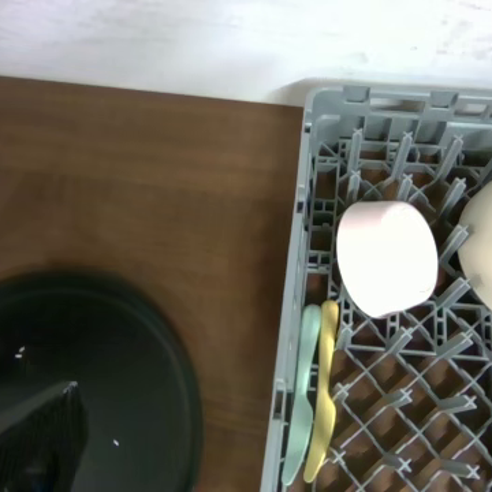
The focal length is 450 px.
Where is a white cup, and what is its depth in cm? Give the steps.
Pixel: (386, 246)
Endpoints: (370, 203), (403, 309)
Span in the image = √((403 - 370)² + (309 - 203)²) = 111 px
True span ≈ 10.5 cm
Distance from the camera = focal length × true span / span in the image = 450 × 10.5 / 111 = 42.6 cm
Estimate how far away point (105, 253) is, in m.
0.539
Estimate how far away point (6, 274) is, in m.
0.533
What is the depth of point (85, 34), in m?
0.563
